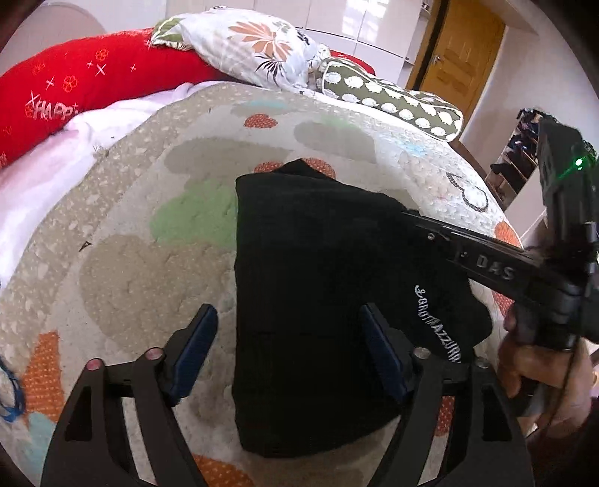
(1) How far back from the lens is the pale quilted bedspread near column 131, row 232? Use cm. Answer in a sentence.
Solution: From the lens, the pale quilted bedspread near column 131, row 232 is about 16.8 centimeters away.
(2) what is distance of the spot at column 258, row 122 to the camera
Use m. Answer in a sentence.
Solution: Looking through the camera, the spot at column 258, row 122 is about 0.301 meters away.
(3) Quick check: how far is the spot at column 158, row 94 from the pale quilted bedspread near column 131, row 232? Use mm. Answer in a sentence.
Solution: The straight-line distance between the spot at column 158, row 94 and the pale quilted bedspread near column 131, row 232 is 455 millimeters.
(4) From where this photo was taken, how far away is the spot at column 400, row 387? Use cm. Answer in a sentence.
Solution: In this image, the depth of the spot at column 400, row 387 is roughly 6.2 centimeters.
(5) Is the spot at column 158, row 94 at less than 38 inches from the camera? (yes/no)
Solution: yes
